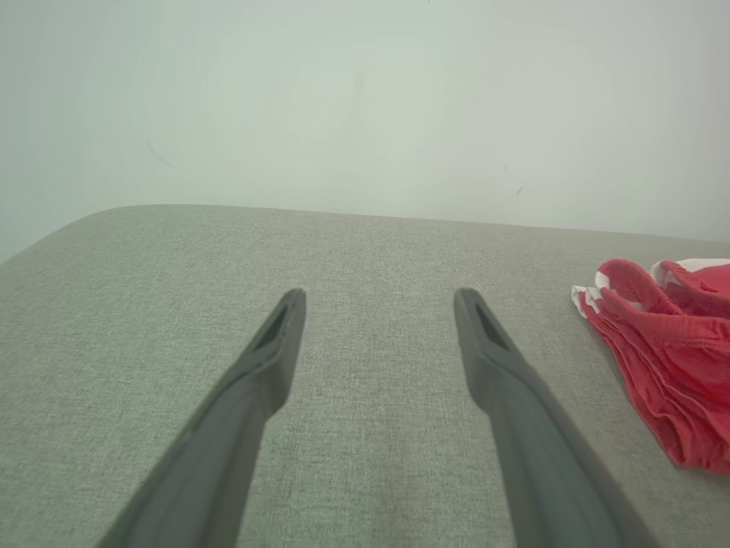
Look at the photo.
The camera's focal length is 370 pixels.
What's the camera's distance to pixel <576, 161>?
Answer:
Close to 0.595 metres.
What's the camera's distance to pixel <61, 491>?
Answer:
Close to 0.168 metres.
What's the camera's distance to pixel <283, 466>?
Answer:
Close to 0.181 metres.
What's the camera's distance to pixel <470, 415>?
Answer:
Close to 0.206 metres.
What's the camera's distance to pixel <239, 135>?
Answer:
Close to 0.588 metres.
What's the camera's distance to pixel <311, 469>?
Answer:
Close to 0.180 metres.
